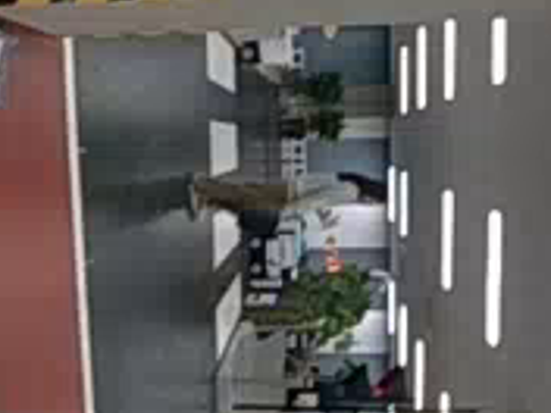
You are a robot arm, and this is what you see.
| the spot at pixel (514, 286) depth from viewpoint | 5742 millimetres |
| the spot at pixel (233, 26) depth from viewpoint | 2603 millimetres |
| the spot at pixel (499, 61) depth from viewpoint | 6186 millimetres |
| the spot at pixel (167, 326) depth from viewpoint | 4790 millimetres |
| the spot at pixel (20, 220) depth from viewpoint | 2577 millimetres |
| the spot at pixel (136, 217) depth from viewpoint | 4101 millimetres |
